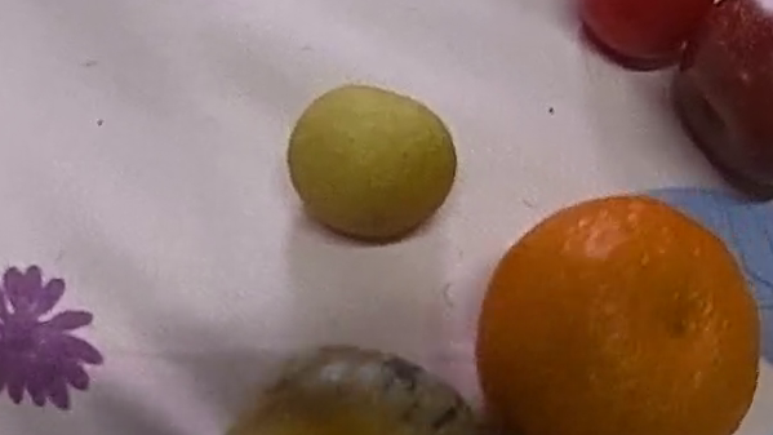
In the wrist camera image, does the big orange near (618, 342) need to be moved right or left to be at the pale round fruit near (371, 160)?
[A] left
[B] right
[A]
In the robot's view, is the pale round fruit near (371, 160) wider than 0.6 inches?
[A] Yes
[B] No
[A]
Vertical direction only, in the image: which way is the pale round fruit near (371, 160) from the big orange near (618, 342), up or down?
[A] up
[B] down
[A]
